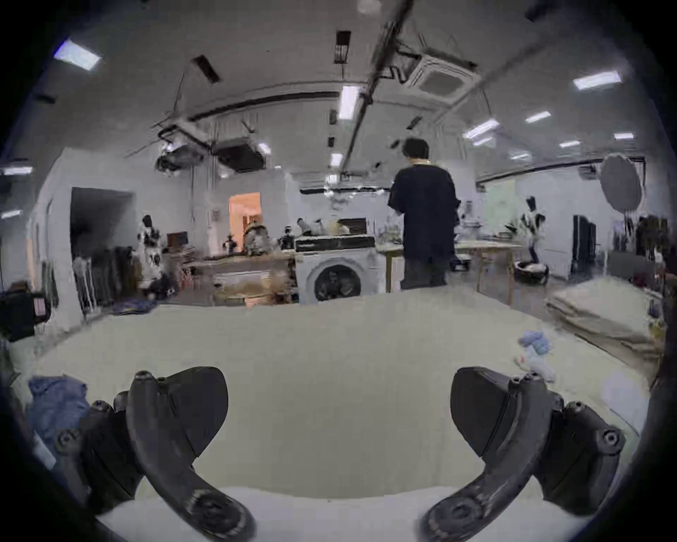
What's the distance from my viewpoint to the spot at 266,187?
(1) 19 ft
(2) 31 ft
Answer: (1) 19 ft
ok so the spot at 466,242 and the spot at 256,129, which one is further away from the camera in this shot
(1) the spot at 466,242
(2) the spot at 256,129
Answer: (2) the spot at 256,129
Report the depth value at the spot at 185,168.
(1) 15 ft
(2) 10 ft
Answer: (1) 15 ft
Looking at this photo, what's the depth of the spot at 337,192?
(1) 16 ft
(2) 10 ft
(3) 6 ft
(4) 28 ft
Answer: (4) 28 ft
I want to know how far the spot at 466,242 is from the spot at 418,425.
(1) 81 ft
(2) 37 ft
(3) 17 ft
(4) 8 ft
Answer: (4) 8 ft
The spot at 303,372 vs the spot at 418,425: is the first one nearer the camera?
(1) Yes
(2) No
Answer: (2) No
